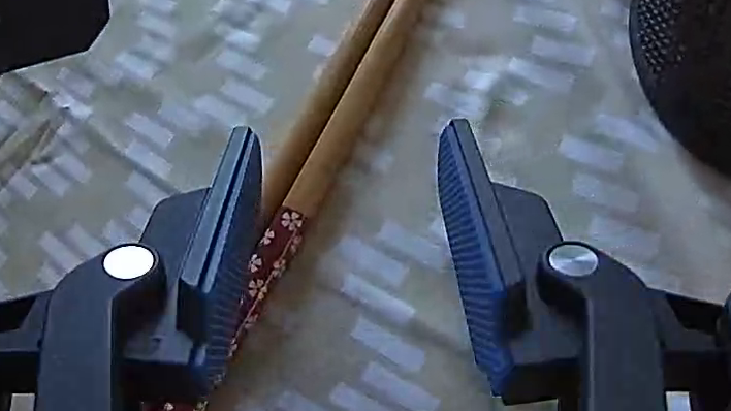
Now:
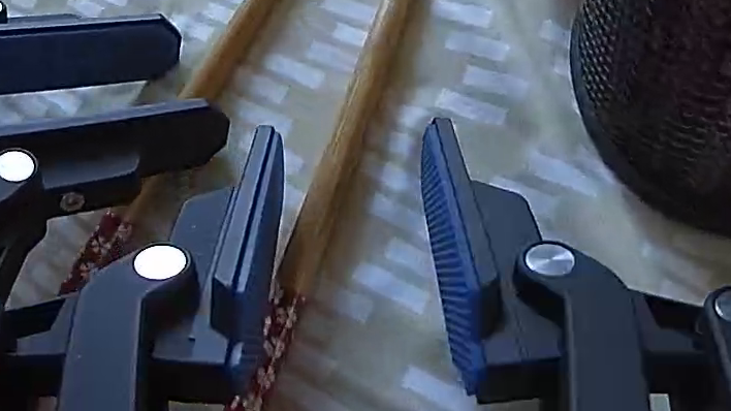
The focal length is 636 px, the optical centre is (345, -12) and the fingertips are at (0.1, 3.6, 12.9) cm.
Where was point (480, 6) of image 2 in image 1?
out of view
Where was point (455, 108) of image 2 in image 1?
[525, 74]
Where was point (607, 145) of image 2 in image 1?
[666, 105]
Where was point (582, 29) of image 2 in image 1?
[642, 3]
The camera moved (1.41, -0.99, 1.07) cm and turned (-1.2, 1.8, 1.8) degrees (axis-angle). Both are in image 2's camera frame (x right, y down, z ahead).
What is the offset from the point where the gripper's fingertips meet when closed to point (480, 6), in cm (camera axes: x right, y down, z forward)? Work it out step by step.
Match in image 1: out of view, so can't triangulate
Depth ≈ 14.7 cm
Right of the camera = (x - centre x) * depth / focal length = (480 - 345) * 14.7 / 636 = 3.1 cm
Down from the camera = (y - centre y) * depth / focal length = (6 - (-12)) * 14.7 / 636 = 0.4 cm
Offset = (right, down, depth) - fingertips = (3.1, 0.4, 14.7) - (0.1, 3.6, 12.9) = (3.0, -3.2, 1.8) cm
If I closed now, would that point be between the fingertips? no
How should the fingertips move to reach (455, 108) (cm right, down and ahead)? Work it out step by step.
Match in image 1: (525, 74)
Lens distortion: small
With the camera's turn undone = (525, 74) rotated by (1.2, -1.8, -1.8) degrees = (506, 54)
Disparity in y = 54 - 108 = -54 px
Pixels from centre = 54 - (-12) = 66 px
Depth = (focal length * move down - pixels from centre * move ahead) / disparity = (636 * (-0.99) - 66 * 1.07) / (-54) = (-629.64 - 70.62) / (-54) = -700.26 / (-54) = 13.0 cm
Right of the camera = (x - centre x) * depth / focal length = (455 - 345) * 13.0 / 636 = 2.2 cm
Down from the camera = (y - centre y) * depth / focal length = (108 - (-12)) * 13.0 / 636 = 2.5 cm
Offset = (right, down, depth) - fingertips = (2.2, 2.5, 13.0) - (0.1, 3.6, 12.9) = (2.1, -1.1, 0.1) cm
If I closed now, would that point be between the fingertips? maybe
